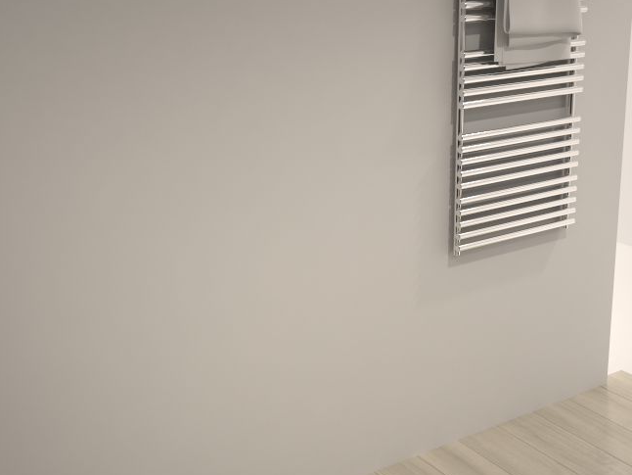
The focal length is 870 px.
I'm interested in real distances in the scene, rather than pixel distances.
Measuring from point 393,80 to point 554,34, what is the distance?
1.66ft

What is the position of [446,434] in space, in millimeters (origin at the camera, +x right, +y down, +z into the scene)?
(394, 595, 2734)

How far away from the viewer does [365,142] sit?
2284mm

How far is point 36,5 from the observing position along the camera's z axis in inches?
67.8

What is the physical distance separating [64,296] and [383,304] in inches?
36.3

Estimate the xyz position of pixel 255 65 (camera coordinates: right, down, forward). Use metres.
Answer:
(-0.14, -0.41, 2.04)

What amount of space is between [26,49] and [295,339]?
1.03 m

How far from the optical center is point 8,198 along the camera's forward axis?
5.89 feet

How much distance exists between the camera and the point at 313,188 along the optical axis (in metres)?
2.23

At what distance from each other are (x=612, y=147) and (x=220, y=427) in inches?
60.5

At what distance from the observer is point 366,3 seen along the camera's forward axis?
7.14 ft

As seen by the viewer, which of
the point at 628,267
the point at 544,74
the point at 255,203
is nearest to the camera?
the point at 255,203

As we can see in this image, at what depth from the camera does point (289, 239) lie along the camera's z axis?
2226 mm

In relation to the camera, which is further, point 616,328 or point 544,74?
point 616,328

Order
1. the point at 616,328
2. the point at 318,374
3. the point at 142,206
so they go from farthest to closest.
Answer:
the point at 616,328 → the point at 318,374 → the point at 142,206

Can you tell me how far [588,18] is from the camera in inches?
104

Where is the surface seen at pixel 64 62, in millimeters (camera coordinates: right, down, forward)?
(-534, -371, 1785)

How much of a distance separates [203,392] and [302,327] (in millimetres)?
316

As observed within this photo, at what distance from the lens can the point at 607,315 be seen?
303 cm

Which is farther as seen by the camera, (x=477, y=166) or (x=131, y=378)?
(x=477, y=166)

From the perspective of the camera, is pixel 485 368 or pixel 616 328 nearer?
pixel 485 368

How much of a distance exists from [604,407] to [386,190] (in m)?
1.17

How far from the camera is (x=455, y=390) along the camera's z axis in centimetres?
271
